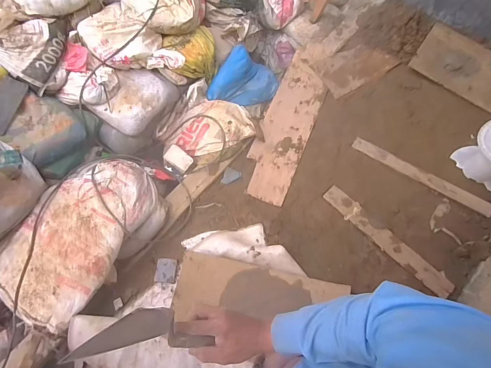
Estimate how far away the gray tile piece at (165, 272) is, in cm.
143.7
